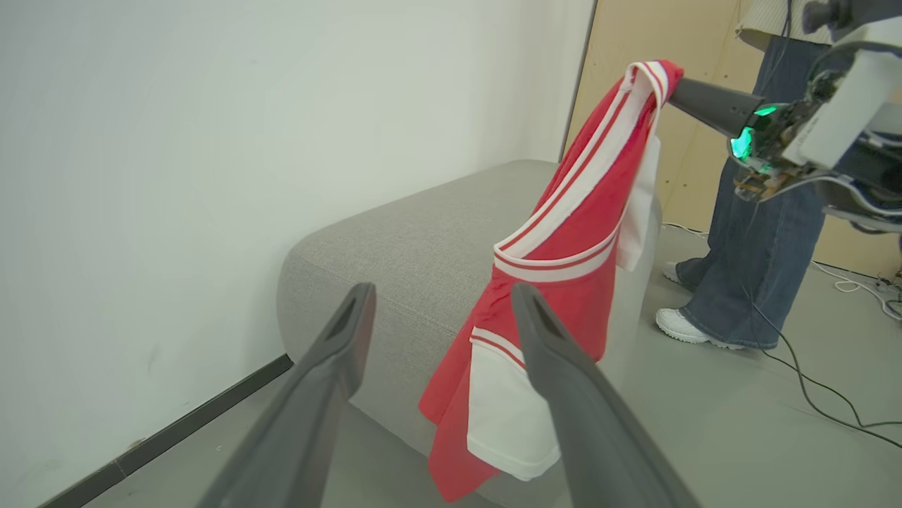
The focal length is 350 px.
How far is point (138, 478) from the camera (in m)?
0.523
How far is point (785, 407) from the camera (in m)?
0.754
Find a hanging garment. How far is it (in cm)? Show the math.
Pixel: (564, 281)
Edges: (494, 253), (611, 304)
Apparent size = sqrt((611 - 494)**2 + (304 - 253)**2) = 128 px
Actual size ~ 9.6 cm
Distance = focal length * actual size / apparent size = 350 * 9.6 / 128 = 26.2 cm
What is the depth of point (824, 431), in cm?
69.6
